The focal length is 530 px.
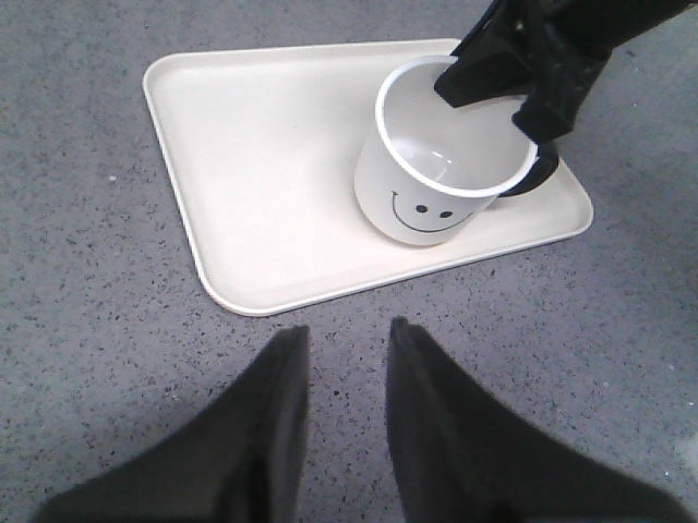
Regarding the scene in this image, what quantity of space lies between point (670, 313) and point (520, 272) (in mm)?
118

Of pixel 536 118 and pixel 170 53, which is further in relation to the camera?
pixel 170 53

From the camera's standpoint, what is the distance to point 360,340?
0.322 m

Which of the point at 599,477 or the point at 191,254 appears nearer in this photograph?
the point at 599,477

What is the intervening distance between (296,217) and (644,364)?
0.836 ft

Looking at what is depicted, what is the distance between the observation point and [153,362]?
0.287m

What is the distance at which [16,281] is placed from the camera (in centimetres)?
29.3

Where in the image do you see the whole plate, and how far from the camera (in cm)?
(263, 163), 37.6 cm

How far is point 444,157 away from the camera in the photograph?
0.373 m

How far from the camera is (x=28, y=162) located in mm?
334

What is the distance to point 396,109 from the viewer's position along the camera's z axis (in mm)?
344

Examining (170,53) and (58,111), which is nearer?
(58,111)

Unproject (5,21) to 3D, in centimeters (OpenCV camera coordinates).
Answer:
(-25.2, -15.8, 39.3)

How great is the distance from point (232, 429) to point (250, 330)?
0.239 metres

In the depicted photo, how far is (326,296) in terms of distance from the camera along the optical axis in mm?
317

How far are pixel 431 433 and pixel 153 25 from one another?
0.432 meters

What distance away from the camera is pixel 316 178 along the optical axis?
1.245 ft

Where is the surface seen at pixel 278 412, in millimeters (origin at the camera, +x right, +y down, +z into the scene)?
(-11, 28, 85)
